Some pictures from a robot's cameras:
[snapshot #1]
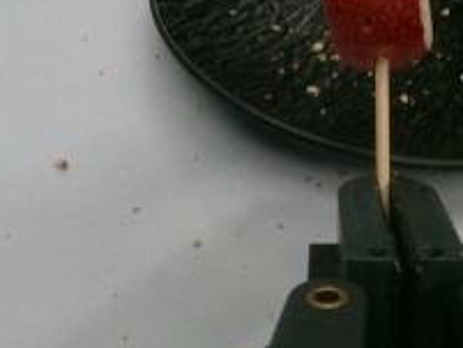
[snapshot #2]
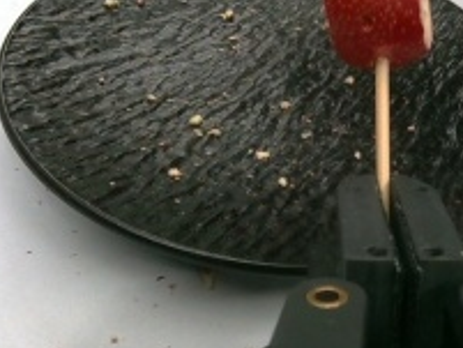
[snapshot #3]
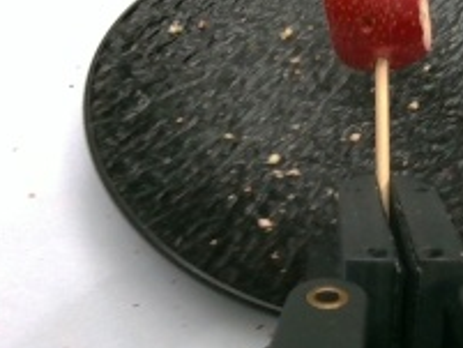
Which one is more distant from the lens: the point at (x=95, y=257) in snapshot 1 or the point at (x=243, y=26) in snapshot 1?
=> The point at (x=243, y=26) in snapshot 1, it's more distant.
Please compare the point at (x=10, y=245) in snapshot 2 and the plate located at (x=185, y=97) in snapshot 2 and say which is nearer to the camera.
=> The point at (x=10, y=245) in snapshot 2, I think.
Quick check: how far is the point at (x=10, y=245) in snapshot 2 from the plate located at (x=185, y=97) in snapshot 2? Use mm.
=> 79 mm
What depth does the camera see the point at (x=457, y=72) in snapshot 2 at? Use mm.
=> I'd say 214 mm.
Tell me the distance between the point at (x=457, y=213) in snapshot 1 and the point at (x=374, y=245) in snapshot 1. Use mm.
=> Close to 101 mm.
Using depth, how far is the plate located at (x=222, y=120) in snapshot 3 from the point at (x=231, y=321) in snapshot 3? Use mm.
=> It's about 79 mm.
